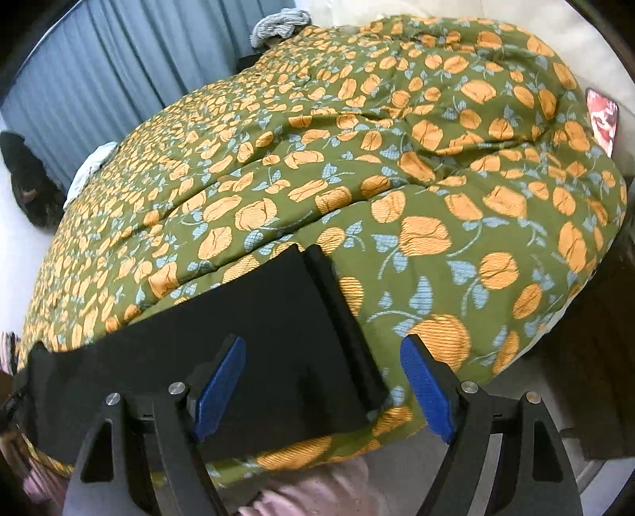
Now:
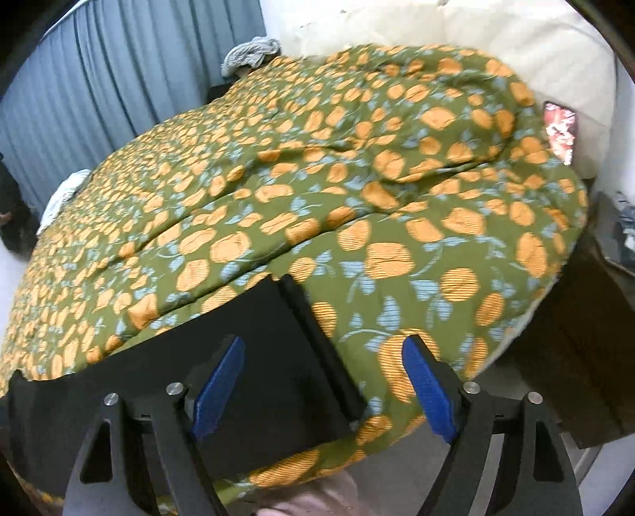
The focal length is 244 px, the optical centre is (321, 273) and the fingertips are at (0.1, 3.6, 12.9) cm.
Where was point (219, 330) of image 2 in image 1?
[237, 305]
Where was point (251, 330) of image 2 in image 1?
[269, 307]
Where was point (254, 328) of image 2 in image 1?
[273, 305]
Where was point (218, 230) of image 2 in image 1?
[244, 197]
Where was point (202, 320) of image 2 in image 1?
[221, 291]
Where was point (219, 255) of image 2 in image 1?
[244, 222]
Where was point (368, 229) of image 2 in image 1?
[403, 201]
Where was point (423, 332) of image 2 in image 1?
[456, 319]
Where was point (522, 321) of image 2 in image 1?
[555, 317]
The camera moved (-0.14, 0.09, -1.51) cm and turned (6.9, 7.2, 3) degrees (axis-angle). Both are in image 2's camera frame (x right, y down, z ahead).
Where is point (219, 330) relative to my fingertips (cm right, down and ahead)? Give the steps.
Same point in image 1: (237, 305)
Lens distortion: too large to triangulate
Estimated depth ≈ 17.5 cm
Right of the camera ≈ -8.0 cm
Down from the camera ≈ 4.5 cm
Offset = (right, down, depth) - fingertips = (-8.0, 4.5, 17.5) - (0.1, 3.6, 12.9) = (-8.1, 0.9, 4.6) cm
Would the fingertips close on that exact spot? no
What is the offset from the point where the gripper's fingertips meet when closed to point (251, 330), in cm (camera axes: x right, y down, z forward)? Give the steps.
Same point in image 1: (269, 307)
Lens distortion: too large to triangulate
Estimated depth ≈ 17.1 cm
Right of the camera ≈ -5.2 cm
Down from the camera ≈ 4.2 cm
Offset = (right, down, depth) - fingertips = (-5.2, 4.2, 17.1) - (0.1, 3.6, 12.9) = (-5.3, 0.6, 4.2) cm
Would the fingertips close on that exact spot? no
